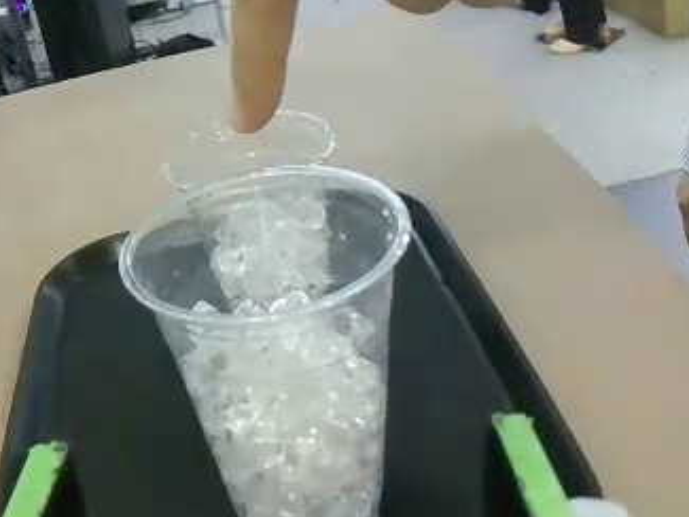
(1) How far is point (333,395) from where the picture was taken?
Solution: 9.3 in
(2) How far is point (327,60) from where the picture was taken?
Solution: 30.4 in
(3) How far is point (60,153) from where the picture was taken?
Solution: 26.9 in
(4) How far is point (153,378) from where the picture was taken?
Solution: 15.7 in
(5) How far is point (639,98) from where the picture was taken?
Solution: 108.1 in
(6) How far is point (81,297) from where the picture was taken?
Solution: 18.5 in
(7) If you measured straight from point (327,60) to point (550,282) with a ruler, what would you get?
Solution: 17.0 in
(8) Let me check the distance from point (639,98) to point (153,378).
Solution: 107.3 in
